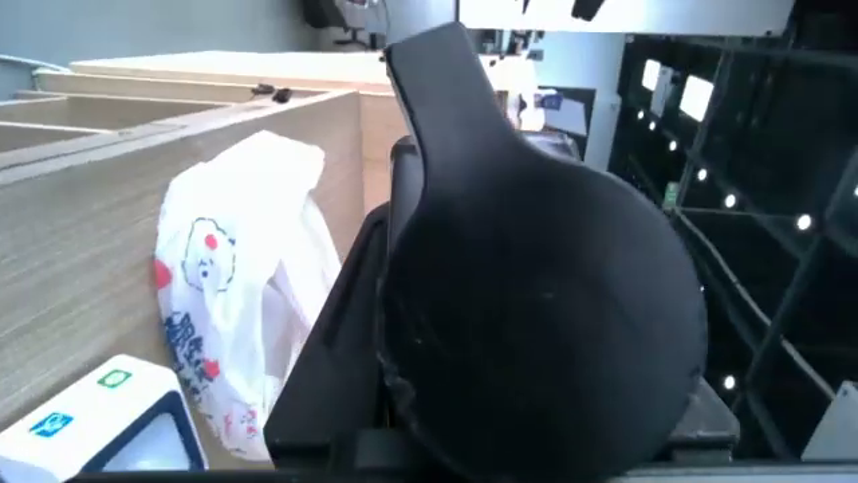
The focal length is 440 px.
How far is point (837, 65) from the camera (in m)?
3.407
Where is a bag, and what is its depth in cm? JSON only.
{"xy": [246, 252], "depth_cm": 36.6}
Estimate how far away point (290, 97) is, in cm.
62.4
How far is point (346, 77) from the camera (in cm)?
83.4
